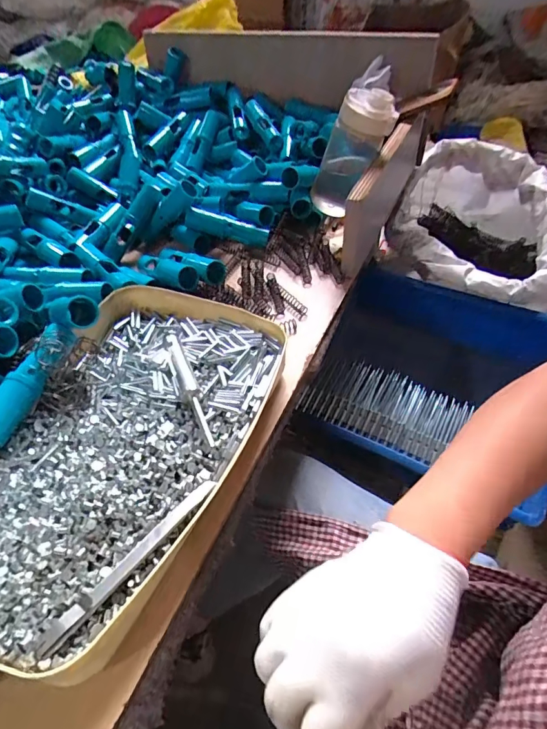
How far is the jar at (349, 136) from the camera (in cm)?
58.2
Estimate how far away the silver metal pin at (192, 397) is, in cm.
38.7
